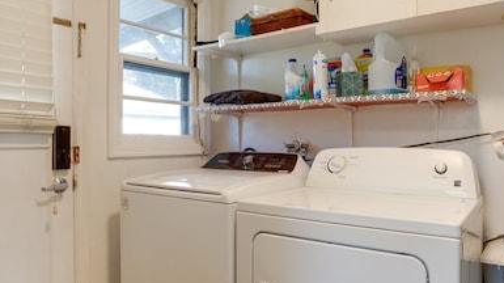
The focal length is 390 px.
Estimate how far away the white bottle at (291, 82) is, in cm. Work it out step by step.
Edge pixels: (293, 58), (292, 100)
True span ≈ 23.5 cm
Span in pixels = √((293 − 292)² + (100 − 58)²) = 42 px
Depth = focal length × true span ÷ span in pixels = 390 × 23.5 ÷ 42 = 218.2 cm
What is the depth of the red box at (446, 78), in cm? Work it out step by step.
Edge pixels: (414, 79), (471, 77)
True span ≈ 24.7 cm
Span in pixels = √((471 − 414)² + (79 − 77)²) = 57 px
Depth = focal length × true span ÷ span in pixels = 390 × 24.7 ÷ 57 = 169.0 cm
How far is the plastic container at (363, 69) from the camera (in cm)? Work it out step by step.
Edge pixels: (370, 48), (362, 93)
True span ≈ 23.1 cm
Span in pixels = √((370 − 362)² + (93 − 48)²) = 46 px
Depth = focal length × true span ÷ span in pixels = 390 × 23.1 ÷ 46 = 195.8 cm
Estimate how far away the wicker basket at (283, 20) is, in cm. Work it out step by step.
Edge pixels: (250, 29), (315, 15)
True span ≈ 36.0 cm
Span in pixels = √((315 − 250)² + (29 − 15)²) = 66 px
Depth = focal length × true span ÷ span in pixels = 390 × 36.0 ÷ 66 = 212.7 cm
